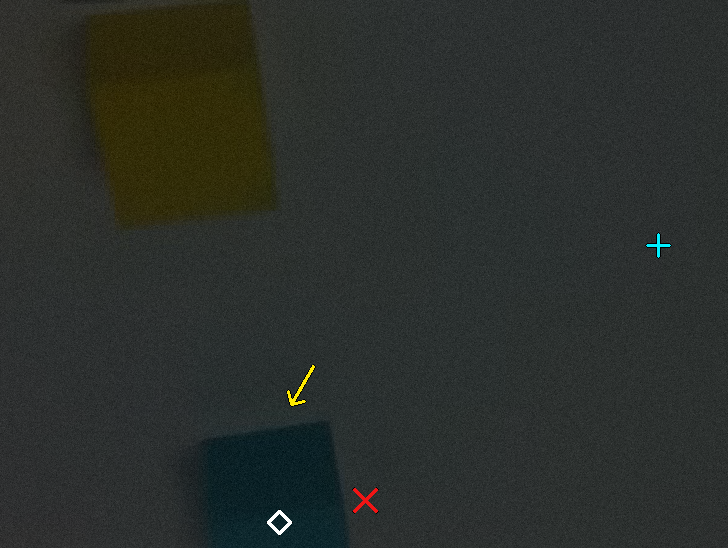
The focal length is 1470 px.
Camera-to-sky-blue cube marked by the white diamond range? 43.5cm.
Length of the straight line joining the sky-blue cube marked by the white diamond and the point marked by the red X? 5.6cm.
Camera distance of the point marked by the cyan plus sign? 43.8cm.
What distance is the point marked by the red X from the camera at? 48.5cm.
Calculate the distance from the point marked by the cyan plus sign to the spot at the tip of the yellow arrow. 12.3cm.
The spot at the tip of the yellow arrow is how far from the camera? 45.8cm.
